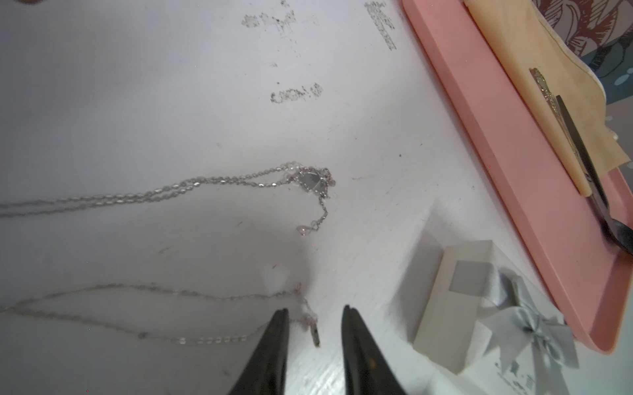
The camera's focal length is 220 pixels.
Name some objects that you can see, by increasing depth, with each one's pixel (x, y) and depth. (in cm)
- white gift box: [451, 332]; 12.0 cm
- pink tray: [564, 189]; 25.7 cm

